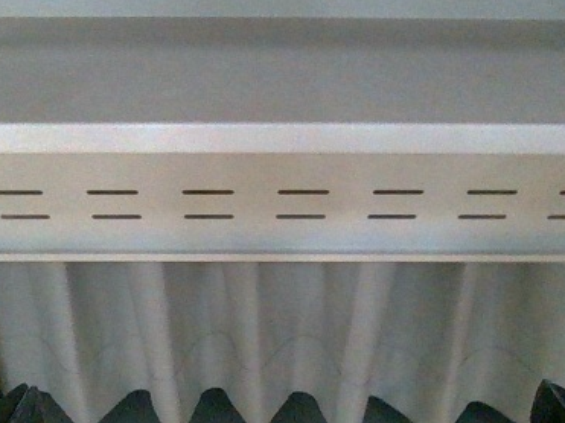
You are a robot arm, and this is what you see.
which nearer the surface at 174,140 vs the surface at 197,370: the surface at 174,140
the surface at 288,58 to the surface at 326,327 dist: 0.366 m
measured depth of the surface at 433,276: 0.715 m
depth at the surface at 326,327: 0.726 m
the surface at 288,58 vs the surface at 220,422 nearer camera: the surface at 288,58
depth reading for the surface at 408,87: 0.435 m
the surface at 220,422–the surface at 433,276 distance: 0.345 m
